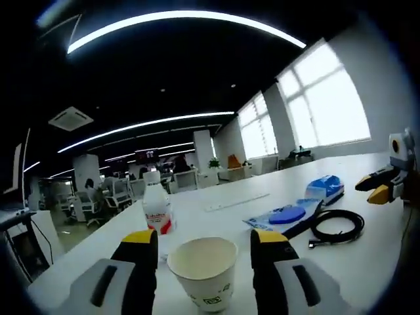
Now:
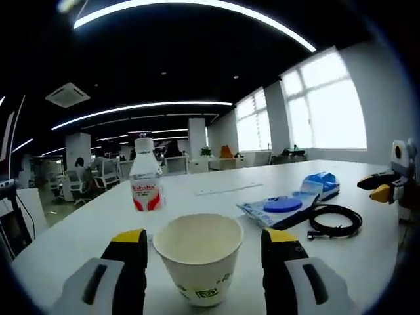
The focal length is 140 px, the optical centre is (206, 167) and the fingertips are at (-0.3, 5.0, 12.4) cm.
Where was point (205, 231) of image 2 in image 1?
[210, 253]
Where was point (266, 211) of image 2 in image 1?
[270, 224]
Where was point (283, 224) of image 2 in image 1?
[285, 235]
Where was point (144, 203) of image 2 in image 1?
[157, 228]
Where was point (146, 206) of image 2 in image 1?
[159, 230]
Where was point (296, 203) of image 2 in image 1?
[300, 212]
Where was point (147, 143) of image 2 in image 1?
[154, 175]
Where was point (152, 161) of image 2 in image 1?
[161, 191]
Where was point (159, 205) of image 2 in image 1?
[170, 229]
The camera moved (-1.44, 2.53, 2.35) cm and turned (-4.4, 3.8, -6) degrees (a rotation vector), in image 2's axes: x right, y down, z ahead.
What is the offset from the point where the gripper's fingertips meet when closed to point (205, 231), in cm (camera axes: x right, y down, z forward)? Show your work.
In image 1: (210, 253)
Lens distortion: too large to triangulate
Depth: about 11.2 cm
Right of the camera: about -0.1 cm
Down from the camera: about 5.6 cm
Offset = (right, down, depth) - fingertips = (-0.1, 5.6, 11.2) - (-0.3, 5.0, 12.4) = (0.2, 0.6, -1.2) cm
Would the fingertips close on that exact spot? yes
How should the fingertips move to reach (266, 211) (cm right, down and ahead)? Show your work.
In image 1: (270, 224)
Lens distortion: too large to triangulate
Depth: about 26.7 cm
Right of the camera: about 12.6 cm
Down from the camera: about 9.5 cm
Offset = (right, down, depth) - fingertips = (12.6, 9.5, 26.7) - (-0.3, 5.0, 12.4) = (12.9, 4.5, 14.3) cm
Would the fingertips close on that exact spot? no
